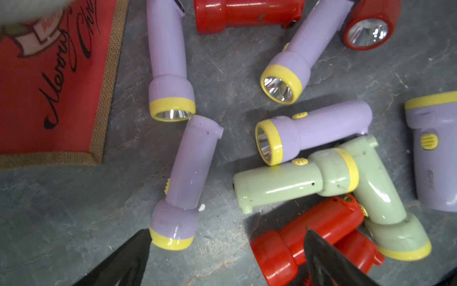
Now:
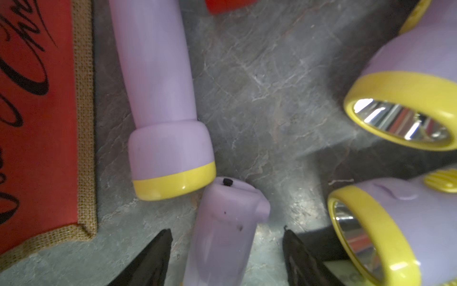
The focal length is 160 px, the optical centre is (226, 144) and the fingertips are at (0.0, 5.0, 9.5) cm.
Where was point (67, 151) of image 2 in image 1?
[93, 97]
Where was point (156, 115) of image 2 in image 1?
[167, 71]
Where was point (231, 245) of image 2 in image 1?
[202, 142]
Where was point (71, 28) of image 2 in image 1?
[111, 26]
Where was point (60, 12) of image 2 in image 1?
[106, 16]
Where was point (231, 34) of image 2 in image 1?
[208, 46]
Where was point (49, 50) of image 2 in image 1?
[95, 35]
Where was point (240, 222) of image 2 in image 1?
[207, 130]
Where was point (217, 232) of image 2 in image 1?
[195, 135]
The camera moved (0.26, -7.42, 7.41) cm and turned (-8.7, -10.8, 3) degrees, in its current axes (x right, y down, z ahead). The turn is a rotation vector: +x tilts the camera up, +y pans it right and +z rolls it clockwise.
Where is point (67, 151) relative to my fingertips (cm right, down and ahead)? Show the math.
In image 1: (93, 97)
Lens distortion: small
Corrected for the turn = (93, 97) rotated by (8.7, 10.8, -3) degrees = (130, 83)
Parallax in y = 83 - 151 = -68 px
Pixels from centre = 83 - 144 = -61 px
Depth = (focal length * move down - pixels from centre * move ahead) / parallax = (160 * (-7.42) - (-61) * 7.41) / (-68) = (-1187.2 - (-452.01)) / (-68) = -735.19 / (-68) = 10.8 cm
Right of the camera = (x - centre x) * depth / focal length = (67 - 226) * 10.8 / 160 = -10.7 cm
Down from the camera = (y - centre y) * depth / focal length = (151 - 144) * 10.8 / 160 = 0.5 cm
From the fingertips = (right, down, depth) - fingertips = (-10.7, 0.5, 10.8) - (0.0, 5.0, 9.5) = (-10.7, -4.5, 1.3) cm
Between the fingers? no
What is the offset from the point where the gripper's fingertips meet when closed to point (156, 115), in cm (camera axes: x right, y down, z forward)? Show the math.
In image 1: (167, 71)
Lens distortion: small, but non-square pixels can throw off triangulation
Depth ≈ 7.8 cm
Right of the camera = (x - centre x) * depth / focal length = (156 - 226) * 7.8 / 160 = -3.4 cm
Down from the camera = (y - centre y) * depth / focal length = (115 - 144) * 7.8 / 160 = -1.4 cm
From the fingertips = (right, down, depth) - fingertips = (-3.4, -1.4, 7.8) - (0.0, 5.0, 9.5) = (-3.4, -6.4, -1.7) cm
Between the fingers? no
